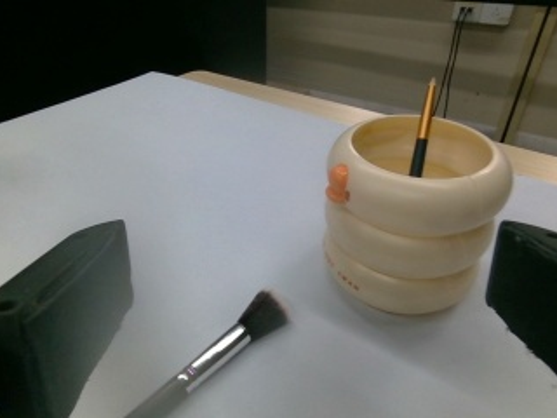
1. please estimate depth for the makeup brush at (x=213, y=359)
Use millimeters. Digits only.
211
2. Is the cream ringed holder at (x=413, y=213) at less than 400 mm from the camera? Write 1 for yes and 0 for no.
1
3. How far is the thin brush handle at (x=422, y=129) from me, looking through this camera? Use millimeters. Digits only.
240
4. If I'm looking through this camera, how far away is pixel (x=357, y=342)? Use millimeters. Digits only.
227
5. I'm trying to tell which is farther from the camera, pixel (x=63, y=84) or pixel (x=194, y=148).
pixel (x=63, y=84)
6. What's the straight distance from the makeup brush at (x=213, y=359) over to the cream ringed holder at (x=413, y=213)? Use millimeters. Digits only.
135
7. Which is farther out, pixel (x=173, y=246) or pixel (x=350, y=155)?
pixel (x=173, y=246)
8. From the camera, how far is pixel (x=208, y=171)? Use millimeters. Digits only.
390
